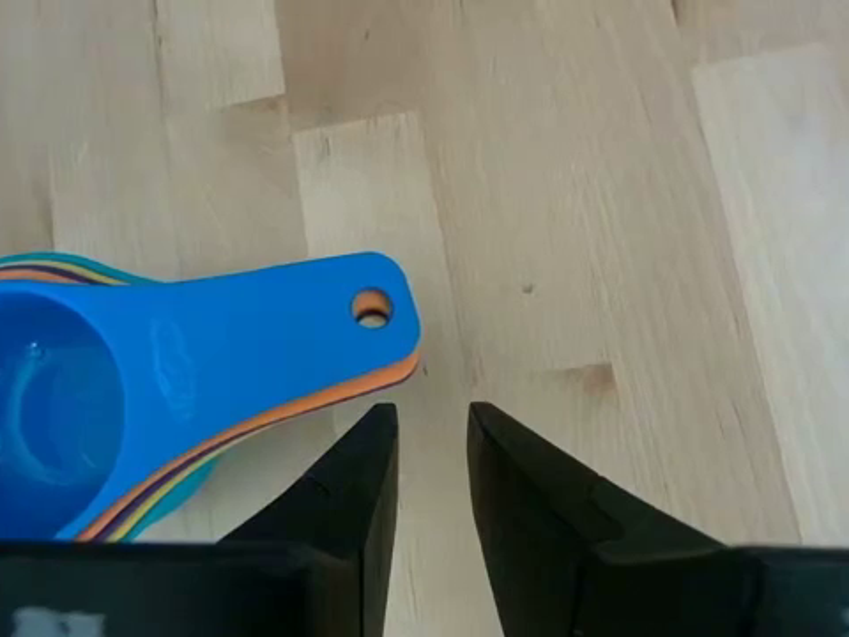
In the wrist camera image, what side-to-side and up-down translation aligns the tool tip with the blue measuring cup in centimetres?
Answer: left: 6.7 centimeters / up: 0.2 centimeters
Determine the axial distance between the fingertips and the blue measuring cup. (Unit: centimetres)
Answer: around 2.9 centimeters
